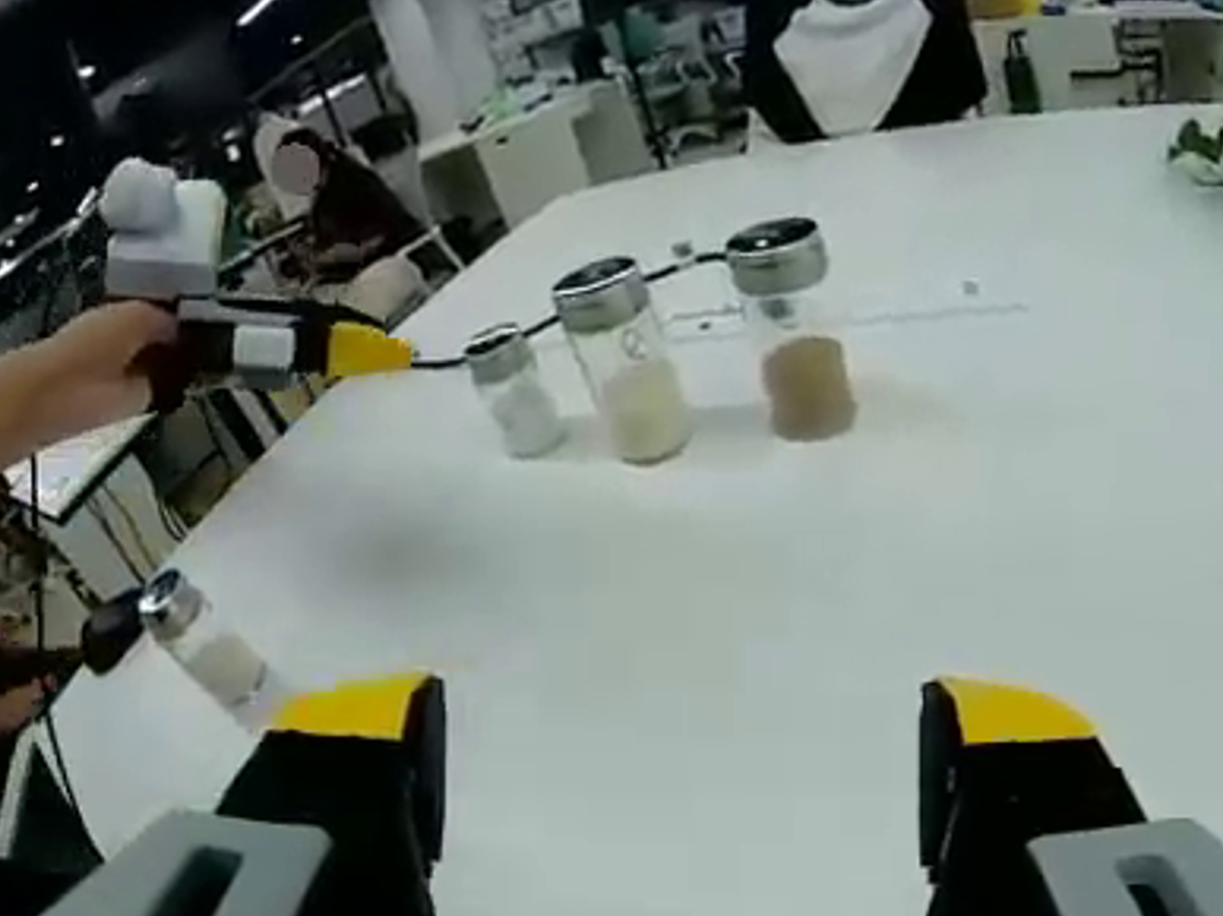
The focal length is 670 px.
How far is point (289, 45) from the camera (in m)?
4.477
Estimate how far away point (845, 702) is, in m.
0.242
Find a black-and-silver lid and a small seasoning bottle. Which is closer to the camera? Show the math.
Black-and-silver lid: at (775, 254), depth ≈ 34.2 cm
Small seasoning bottle: at (504, 364), depth ≈ 43.1 cm
Depths: 34.2 < 43.1
Answer: black-and-silver lid
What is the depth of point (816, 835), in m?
0.196
